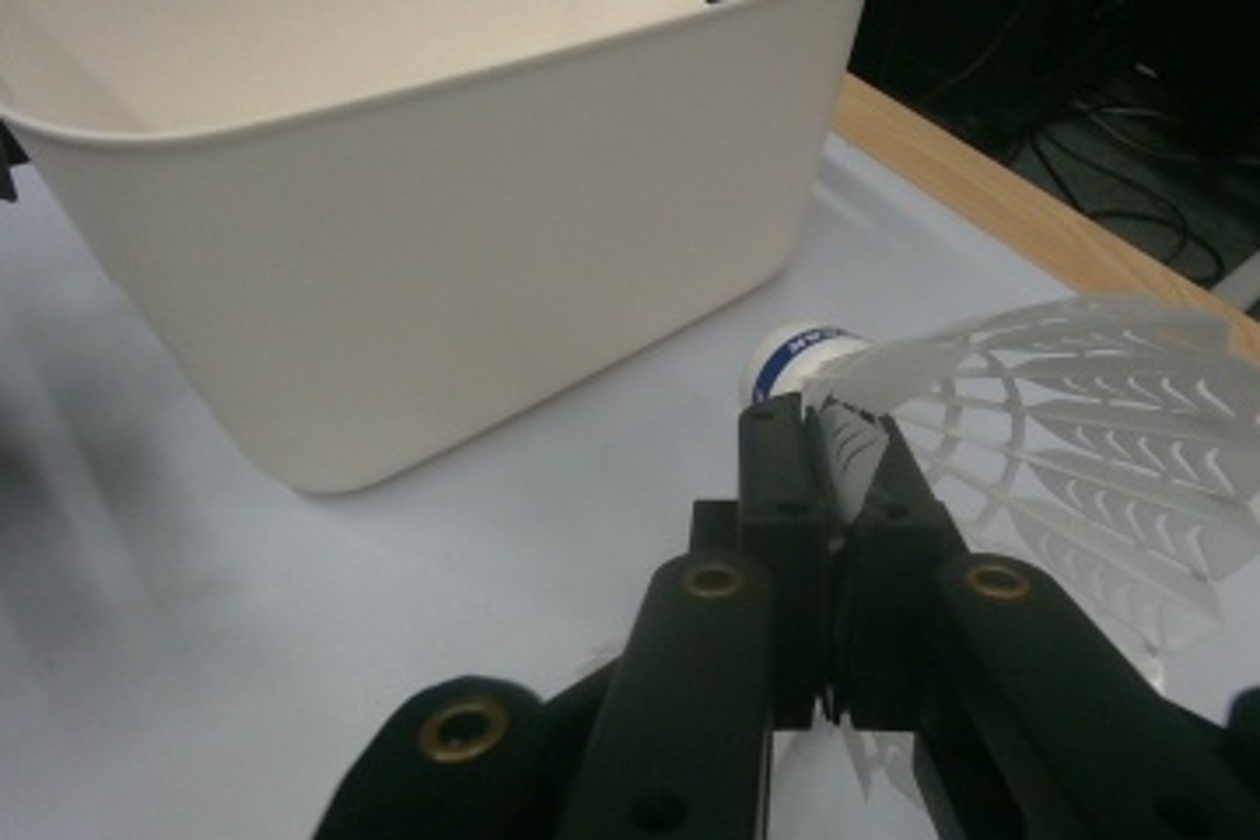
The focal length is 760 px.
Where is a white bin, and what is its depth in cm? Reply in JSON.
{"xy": [428, 225], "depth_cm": 19.7}
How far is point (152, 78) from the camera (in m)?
0.28
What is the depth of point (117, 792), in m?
0.20
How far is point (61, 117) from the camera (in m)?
0.25
